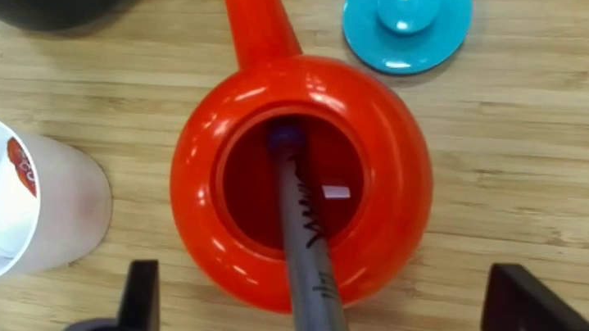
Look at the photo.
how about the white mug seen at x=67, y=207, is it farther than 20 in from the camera No.
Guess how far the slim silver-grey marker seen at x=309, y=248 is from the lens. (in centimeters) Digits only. 18.7
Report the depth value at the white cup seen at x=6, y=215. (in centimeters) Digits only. 26.0
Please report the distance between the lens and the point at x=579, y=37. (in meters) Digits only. 0.292
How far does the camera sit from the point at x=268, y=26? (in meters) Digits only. 0.228
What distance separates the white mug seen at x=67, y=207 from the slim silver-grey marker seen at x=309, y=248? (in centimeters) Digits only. 12.2
